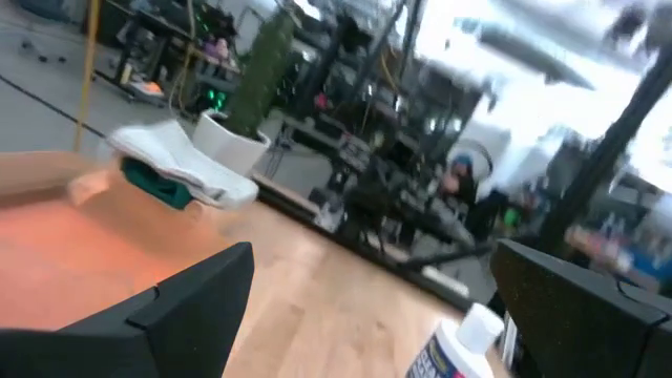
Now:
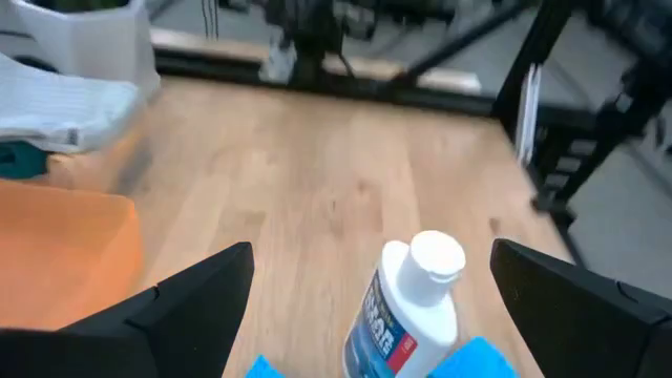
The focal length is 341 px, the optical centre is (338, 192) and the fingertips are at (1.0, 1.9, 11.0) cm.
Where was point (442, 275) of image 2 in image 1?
[493, 328]
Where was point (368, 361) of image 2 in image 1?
out of view
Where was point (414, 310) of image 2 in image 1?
[466, 355]
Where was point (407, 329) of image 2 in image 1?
[460, 368]
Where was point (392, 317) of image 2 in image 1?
[446, 362]
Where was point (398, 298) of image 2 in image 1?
[455, 345]
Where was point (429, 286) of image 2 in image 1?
[484, 335]
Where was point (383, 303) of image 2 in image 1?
[439, 354]
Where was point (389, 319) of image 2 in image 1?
[442, 365]
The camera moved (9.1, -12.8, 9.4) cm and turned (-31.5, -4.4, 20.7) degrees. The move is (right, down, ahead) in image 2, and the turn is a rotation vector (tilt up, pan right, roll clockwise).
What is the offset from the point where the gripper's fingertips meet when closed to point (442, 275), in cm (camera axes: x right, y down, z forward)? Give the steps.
Same point in image 1: (493, 328)
Lens distortion: small
Corrected for the turn = (493, 328) rotated by (31.5, 4.4, -20.7) degrees = (528, 69)
Disparity in y = 69 - 275 = -206 px
Pixels from centre = 69 - 192 = -123 px
Depth = (focal length * move down - pixels from centre * move ahead) / disparity = (341 * (-12.8) - (-123) * 9.4) / (-206) = (-4364.8 - (-1156.2)) / (-206) = -3208.6 / (-206) = 15.6 cm
Right of the camera = (x - centre x) * depth / focal length = (442 - 338) * 15.6 / 341 = 4.8 cm
Down from the camera = (y - centre y) * depth / focal length = (275 - 192) * 15.6 / 341 = 3.8 cm
From the fingertips = (right, down, depth) - fingertips = (4.8, 3.8, 15.6) - (1.0, 1.9, 11.0) = (3.8, 1.9, 4.6) cm
Between the fingers? no
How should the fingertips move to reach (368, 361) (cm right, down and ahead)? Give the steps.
Same point in image 1: out of view, so can't triangulate
Depth by eye: about 21.4 cm
Right of the camera = (x - centre x) * depth / focal length = (368 - 338) * 21.4 / 341 = 1.9 cm
Down from the camera = (y - centre y) * depth / focal length = (361 - 192) * 21.4 / 341 = 10.6 cm
From the fingertips = (right, down, depth) - fingertips = (1.9, 10.6, 21.4) - (1.0, 1.9, 11.0) = (0.9, 8.7, 10.4) cm
Between the fingers? no
